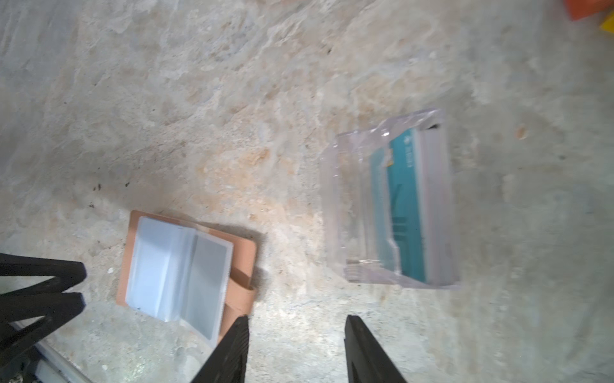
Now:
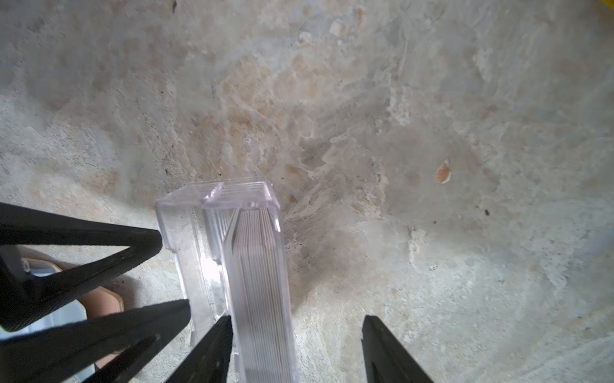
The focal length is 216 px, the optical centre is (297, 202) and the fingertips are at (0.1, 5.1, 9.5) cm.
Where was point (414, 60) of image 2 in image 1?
[487, 67]
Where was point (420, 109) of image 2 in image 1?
[495, 93]
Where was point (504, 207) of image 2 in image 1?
[575, 153]
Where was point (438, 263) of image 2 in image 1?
[530, 201]
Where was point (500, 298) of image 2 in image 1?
[593, 229]
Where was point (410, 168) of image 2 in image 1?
[494, 130]
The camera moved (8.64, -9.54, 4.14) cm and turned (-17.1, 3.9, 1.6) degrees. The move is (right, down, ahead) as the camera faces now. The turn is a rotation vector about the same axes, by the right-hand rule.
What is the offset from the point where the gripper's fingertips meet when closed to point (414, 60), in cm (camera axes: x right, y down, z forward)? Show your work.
In image 1: (487, 67)
Lens distortion: small
With the camera's turn undone = (487, 67) rotated by (17.1, -3.9, -1.6) degrees = (505, -40)
Disparity in y = -40 − 60 = -100 px
Pixels from centre = -40 − 202 = -242 px
Depth = (focal length × move down − pixels from centre × move ahead) / disparity = (216 × (-9.54) − (-242) × 4.14) / (-100) = (-2060.64 − (-1001.88)) / (-100) = -1058.76 / (-100) = 10.6 cm
Right of the camera ≈ 5.8 cm
Down from the camera ≈ -6.6 cm
Offset = (right, down, depth) − fingertips = (5.8, -6.6, 10.6) − (0.1, 5.1, 9.5) = (5.7, -11.7, 1.1) cm
Would the fingertips close on that exact spot? no
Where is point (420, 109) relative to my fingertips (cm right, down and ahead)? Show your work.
In image 1: (495, 93)
Lens distortion: small
With the camera's turn undone = (495, 93) rotated by (17.1, -3.9, -1.6) degrees = (506, -1)
Disparity in y = -1 − 109 = -110 px
Pixels from centre = -1 − 202 = -203 px
Depth = (focal length × move down − pixels from centre × move ahead) / disparity = (216 × (-9.54) − (-203) × 4.14) / (-110) = (-2060.64 − (-840.42)) / (-110) = -1220.22 / (-110) = 11.1 cm
Right of the camera ≈ 6.3 cm
Down from the camera ≈ -4.5 cm
Offset = (right, down, depth) − fingertips = (6.3, -4.5, 11.1) − (0.1, 5.1, 9.5) = (6.2, -9.6, 1.6) cm
Would the fingertips close on that exact spot? no
